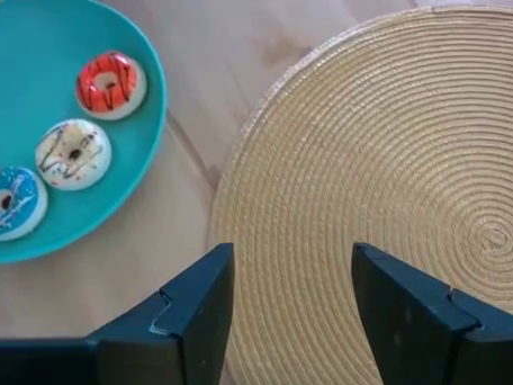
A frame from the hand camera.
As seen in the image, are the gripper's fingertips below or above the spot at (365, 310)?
In the image, the gripper's fingertips are above the spot at (365, 310).
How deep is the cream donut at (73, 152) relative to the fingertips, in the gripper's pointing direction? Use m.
0.136 m along the approach axis.
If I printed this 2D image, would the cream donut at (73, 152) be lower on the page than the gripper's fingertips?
No.
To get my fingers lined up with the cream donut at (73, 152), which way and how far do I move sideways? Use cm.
For the cream donut at (73, 152): 13.5 cm left.
